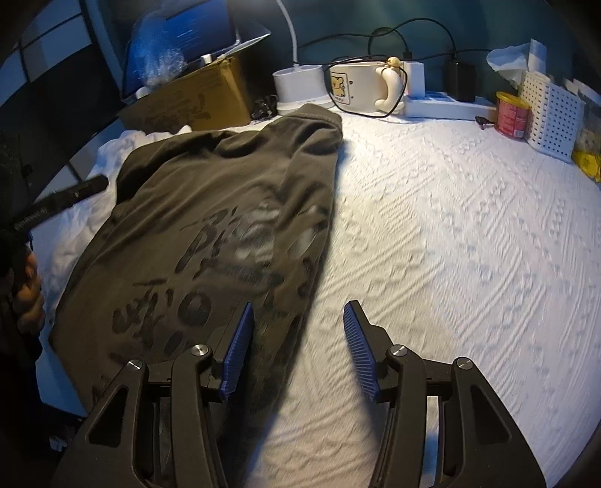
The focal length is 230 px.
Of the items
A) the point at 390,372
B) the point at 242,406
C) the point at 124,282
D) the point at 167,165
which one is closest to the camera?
the point at 390,372

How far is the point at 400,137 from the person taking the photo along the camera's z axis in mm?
235

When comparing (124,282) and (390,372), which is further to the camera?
(124,282)

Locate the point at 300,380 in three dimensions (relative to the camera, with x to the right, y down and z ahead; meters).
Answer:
(0.001, 0.070, 0.106)

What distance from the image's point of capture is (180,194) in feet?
0.686

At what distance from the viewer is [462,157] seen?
19.0cm

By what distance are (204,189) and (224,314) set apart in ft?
0.462

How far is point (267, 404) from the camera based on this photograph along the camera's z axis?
9.7cm

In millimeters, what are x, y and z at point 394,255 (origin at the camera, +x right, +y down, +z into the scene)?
(62, 6, 141)

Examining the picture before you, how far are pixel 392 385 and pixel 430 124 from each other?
12.53 inches

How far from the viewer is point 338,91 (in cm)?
30.1

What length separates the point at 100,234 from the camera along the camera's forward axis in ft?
0.664

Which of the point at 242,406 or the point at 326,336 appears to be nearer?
the point at 242,406

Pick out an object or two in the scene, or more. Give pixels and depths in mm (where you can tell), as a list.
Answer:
- mug (357, 88): 275 mm
- red tin (512, 114)
- white perforated basket (552, 112)

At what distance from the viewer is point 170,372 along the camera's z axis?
67 mm

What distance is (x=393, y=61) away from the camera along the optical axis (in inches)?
8.60

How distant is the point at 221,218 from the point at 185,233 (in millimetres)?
36

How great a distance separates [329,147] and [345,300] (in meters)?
0.141
